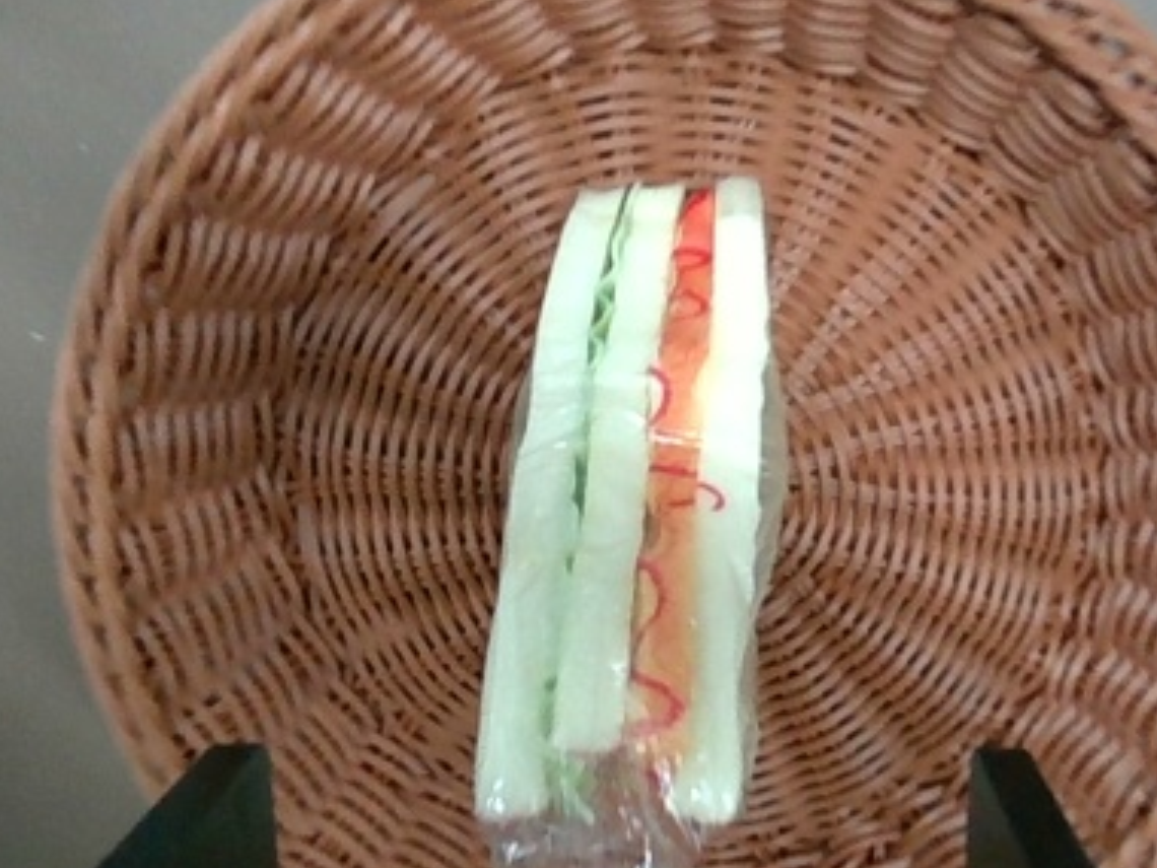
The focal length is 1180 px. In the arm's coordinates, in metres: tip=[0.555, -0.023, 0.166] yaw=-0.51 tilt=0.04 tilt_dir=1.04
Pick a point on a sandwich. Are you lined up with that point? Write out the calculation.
Sandwich: pixel (634, 540)
Where the gripper would land: (648, 644)
Offset right in the picture ≈ -0.003 m
Offset up in the picture ≈ 0.016 m
Picture right, in the arm's axes = (cos(yaw), sin(yaw)) = (cos(-0.51), sin(-0.51)) = (0.873, -0.488)
Picture up, in the arm's axes = (-sin(yaw), cos(yaw)) = (0.488, 0.873)
Move = offset right × picture right + offset up × picture up = -0.003 × (0.873, -0.488) + 0.016 × (0.488, 0.873) = (0.005, 0.015) m
Goal = tip + move = (0.555, -0.023) + (0.005, 0.015) = (0.560, -0.008) m
Distance to move = √(0.005² + 0.015²) = 0.016 m
Lined up (within 0.02 m)? 0.016 < 0.02, so yes
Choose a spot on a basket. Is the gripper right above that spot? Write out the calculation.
Basket: pixel (1079, 254)
Where the gripper would land: (648, 644)
Offset right in the picture ≈ 0.105 m
Offset up in the picture ≈ 0.068 m
Picture right, in the arm's axes = (cos(yaw), sin(yaw)) = (cos(-0.51), sin(-0.51)) = (0.873, -0.488)
Picture up, in the arm's axes = (-sin(yaw), cos(yaw)) = (0.488, 0.873)
Move = offset right × picture right + offset up × picture up = 0.105 × (0.873, -0.488) + 0.068 × (0.488, 0.873) = (0.125, 0.008) m
Goal = tip + move = (0.555, -0.023) + (0.125, 0.008) = (0.680, -0.015) m
Distance to move = √(0.125² + 0.008²) = 0.125 m
Lined up (within 0.02 m)? 0.125 ≥ 0.02, so no
